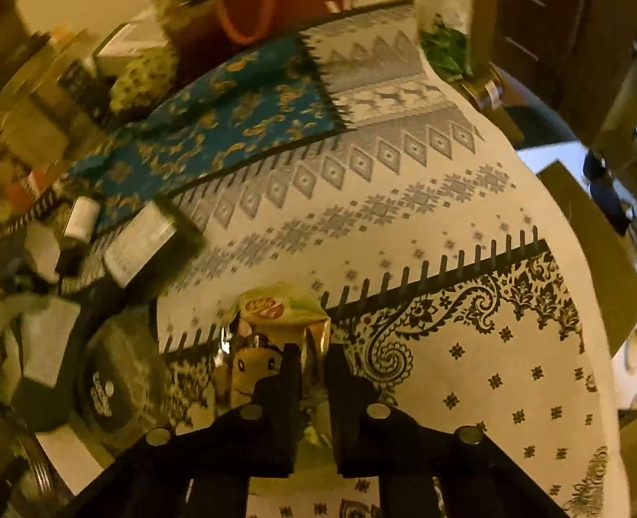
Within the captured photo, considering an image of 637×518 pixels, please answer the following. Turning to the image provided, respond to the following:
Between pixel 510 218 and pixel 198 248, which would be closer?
pixel 510 218

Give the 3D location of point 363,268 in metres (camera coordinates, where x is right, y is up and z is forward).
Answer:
(0.022, -0.005, 0.142)

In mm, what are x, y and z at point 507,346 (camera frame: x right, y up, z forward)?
(88, -38, 113)

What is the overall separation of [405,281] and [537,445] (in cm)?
10.7

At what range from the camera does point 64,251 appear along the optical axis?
175mm

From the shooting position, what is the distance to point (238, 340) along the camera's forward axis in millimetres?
115

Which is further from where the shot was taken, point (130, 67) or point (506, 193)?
point (130, 67)

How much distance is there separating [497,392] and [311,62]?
0.757ft

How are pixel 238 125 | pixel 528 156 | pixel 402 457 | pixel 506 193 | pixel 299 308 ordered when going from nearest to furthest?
pixel 402 457
pixel 299 308
pixel 506 193
pixel 238 125
pixel 528 156

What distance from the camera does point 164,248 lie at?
137mm

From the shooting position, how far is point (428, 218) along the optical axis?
0.477ft

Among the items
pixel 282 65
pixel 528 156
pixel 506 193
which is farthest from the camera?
pixel 528 156

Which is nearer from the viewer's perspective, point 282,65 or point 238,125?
point 282,65

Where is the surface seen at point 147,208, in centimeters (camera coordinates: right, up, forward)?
(-8.8, 2.8, 13.5)

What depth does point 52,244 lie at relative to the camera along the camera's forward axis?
0.646 feet

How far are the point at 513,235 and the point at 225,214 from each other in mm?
165

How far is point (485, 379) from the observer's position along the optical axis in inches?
4.32

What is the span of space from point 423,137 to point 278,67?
112mm

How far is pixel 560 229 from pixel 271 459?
6.97 inches

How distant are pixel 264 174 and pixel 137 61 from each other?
0.193 meters

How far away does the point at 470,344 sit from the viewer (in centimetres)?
11.8

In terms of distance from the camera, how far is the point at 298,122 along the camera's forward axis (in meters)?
0.192

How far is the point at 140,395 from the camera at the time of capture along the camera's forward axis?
129 mm
